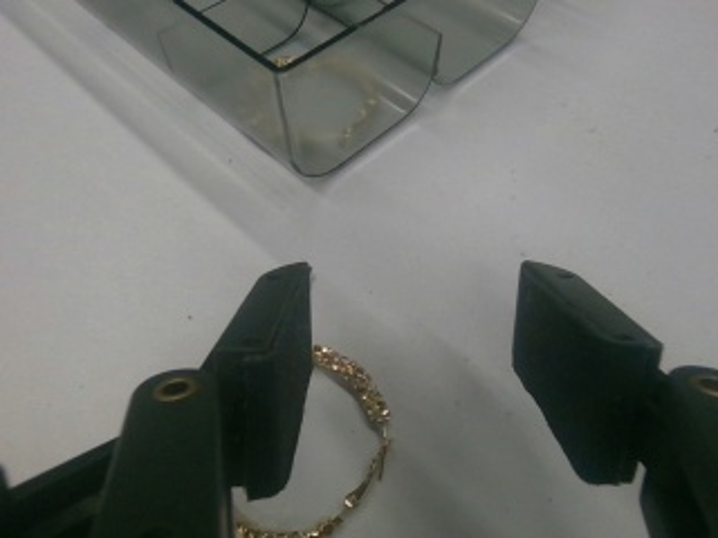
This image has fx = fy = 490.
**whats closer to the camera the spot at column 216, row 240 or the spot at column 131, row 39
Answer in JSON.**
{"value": "spot at column 216, row 240"}

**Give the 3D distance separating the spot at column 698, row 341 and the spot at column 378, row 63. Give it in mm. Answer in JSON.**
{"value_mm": 112}

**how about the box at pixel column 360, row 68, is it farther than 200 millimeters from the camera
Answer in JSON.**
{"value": false}

